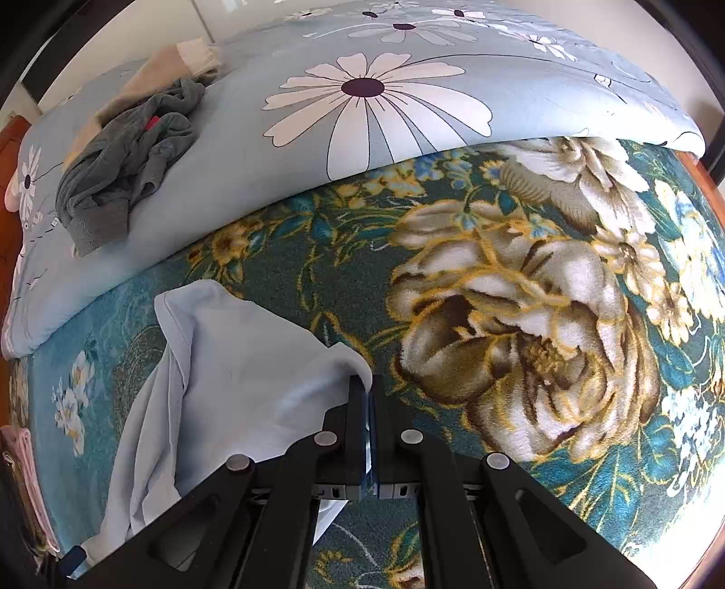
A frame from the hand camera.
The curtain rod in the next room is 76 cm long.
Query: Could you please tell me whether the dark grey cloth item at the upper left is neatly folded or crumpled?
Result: The dark grey cloth item is crumpled.
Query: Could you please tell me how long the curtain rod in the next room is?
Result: The curtain rod in the next room is 76 cm long.
Query: Is distance camera to the garment at x=236, y=354 smaller than 31 centimeters? Return a boolean.
Result: True
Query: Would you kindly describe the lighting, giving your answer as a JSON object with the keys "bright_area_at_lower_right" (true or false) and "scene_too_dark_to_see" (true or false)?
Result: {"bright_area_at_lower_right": true, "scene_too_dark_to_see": false}
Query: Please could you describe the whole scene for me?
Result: A dark two-fingered gripper reaches in over a surface covered with a green and teal fabric patterned with large flowers. A pale, rumpled piece of cloth lies by the gripper, and a light blue fabric printed with white daisies runs across the top. A dark grey cloth item and a beige one rest on the daisy fabric at the upper left.
